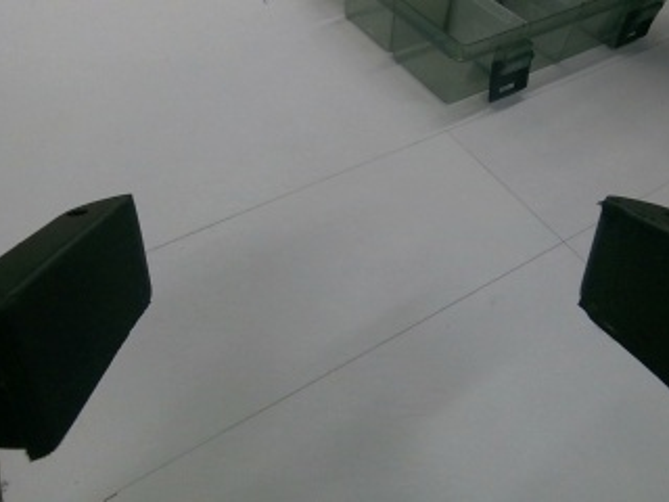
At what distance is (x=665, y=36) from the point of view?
1.080 feet

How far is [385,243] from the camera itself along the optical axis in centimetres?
21.9

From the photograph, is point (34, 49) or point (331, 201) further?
point (34, 49)

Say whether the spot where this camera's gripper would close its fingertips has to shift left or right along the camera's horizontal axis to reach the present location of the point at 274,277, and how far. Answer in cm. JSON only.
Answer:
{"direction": "left", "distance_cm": 3.2}

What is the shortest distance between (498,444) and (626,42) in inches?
11.77

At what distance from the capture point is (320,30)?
1.071 feet

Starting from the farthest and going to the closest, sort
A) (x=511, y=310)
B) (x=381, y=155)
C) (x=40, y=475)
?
(x=381, y=155), (x=511, y=310), (x=40, y=475)

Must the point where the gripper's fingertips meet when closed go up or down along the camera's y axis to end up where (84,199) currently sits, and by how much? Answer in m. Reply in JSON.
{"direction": "up", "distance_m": 0.022}

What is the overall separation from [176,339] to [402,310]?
96 millimetres

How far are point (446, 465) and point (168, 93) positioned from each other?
0.26 metres

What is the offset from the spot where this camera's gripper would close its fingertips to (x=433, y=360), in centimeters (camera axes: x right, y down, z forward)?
(3.6, 4.9, 7.8)

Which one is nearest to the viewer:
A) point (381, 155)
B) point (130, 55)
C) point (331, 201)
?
point (331, 201)

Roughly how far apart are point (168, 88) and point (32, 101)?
8.1 centimetres

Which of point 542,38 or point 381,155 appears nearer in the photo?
point 381,155

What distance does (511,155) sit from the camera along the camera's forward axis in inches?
10.05

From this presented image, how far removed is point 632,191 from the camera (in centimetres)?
24.2

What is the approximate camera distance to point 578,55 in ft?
1.03

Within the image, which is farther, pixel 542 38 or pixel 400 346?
pixel 542 38

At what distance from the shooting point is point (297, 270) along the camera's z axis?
0.21m

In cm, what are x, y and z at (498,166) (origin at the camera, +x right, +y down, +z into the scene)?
(9.1, -4.7, 25.0)

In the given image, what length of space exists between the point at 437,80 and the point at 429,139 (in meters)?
0.04

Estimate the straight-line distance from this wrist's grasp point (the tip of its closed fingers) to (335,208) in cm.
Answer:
12.5

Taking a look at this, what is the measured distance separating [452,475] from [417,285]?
0.258ft

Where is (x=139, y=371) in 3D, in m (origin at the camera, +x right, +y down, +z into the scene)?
(-0.078, 0.048, 0.181)

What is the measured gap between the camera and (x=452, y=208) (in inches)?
9.16

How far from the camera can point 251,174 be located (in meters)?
0.24

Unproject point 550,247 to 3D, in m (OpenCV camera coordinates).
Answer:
(0.105, -0.002, 0.219)
